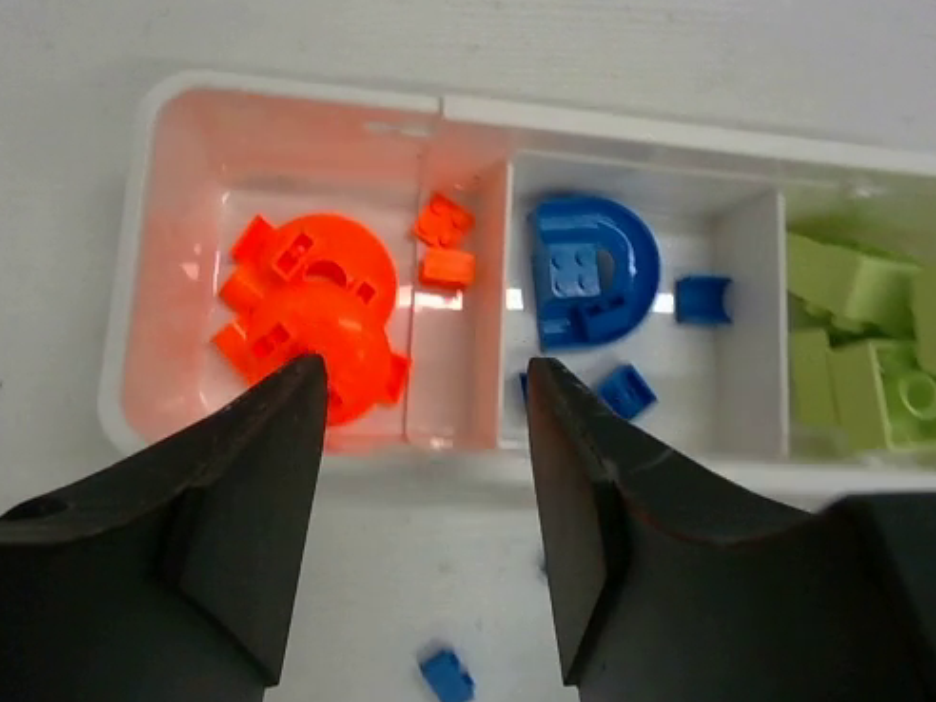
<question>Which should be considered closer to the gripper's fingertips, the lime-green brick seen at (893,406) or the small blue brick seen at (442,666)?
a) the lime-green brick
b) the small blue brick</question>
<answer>b</answer>
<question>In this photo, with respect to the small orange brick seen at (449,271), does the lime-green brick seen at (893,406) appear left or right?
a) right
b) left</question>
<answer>a</answer>
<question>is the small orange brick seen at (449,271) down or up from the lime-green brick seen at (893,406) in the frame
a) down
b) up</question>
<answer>b</answer>
